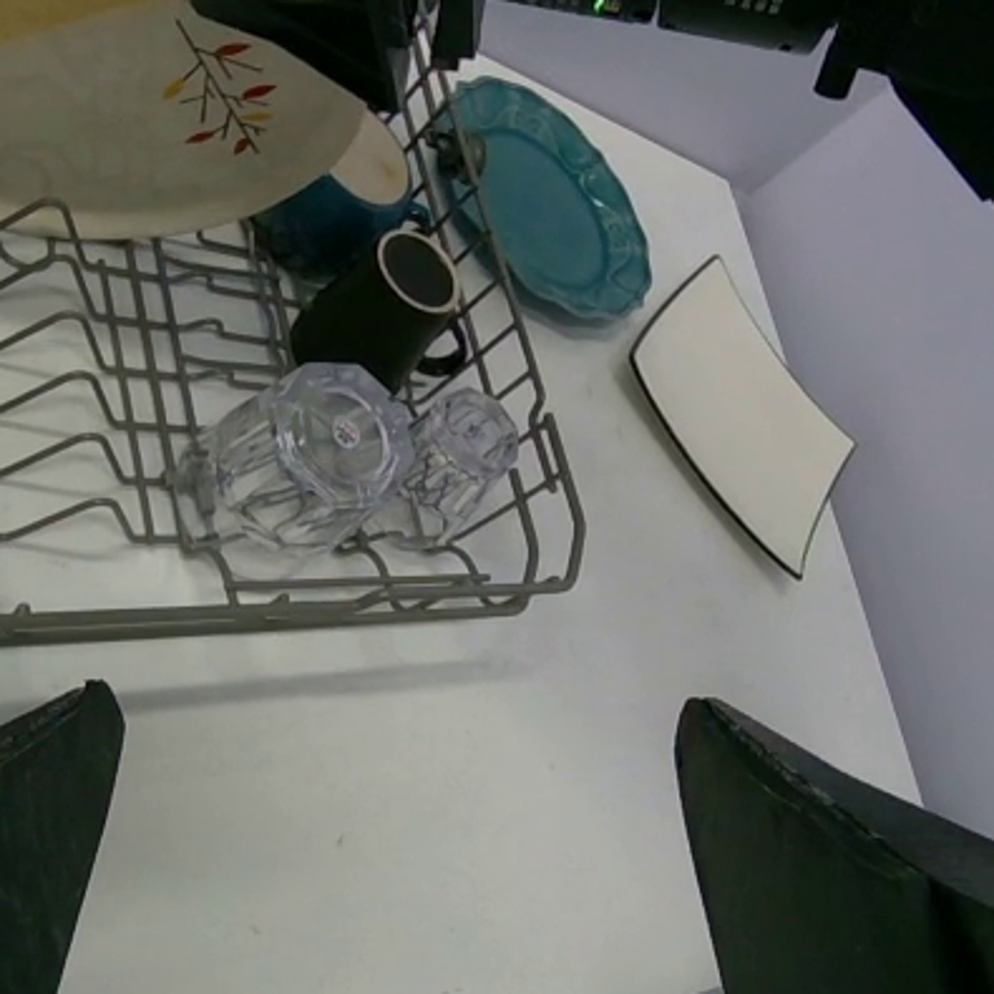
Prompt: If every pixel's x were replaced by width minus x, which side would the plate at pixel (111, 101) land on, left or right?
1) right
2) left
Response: 1

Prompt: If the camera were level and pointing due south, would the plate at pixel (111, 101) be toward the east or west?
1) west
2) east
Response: 2

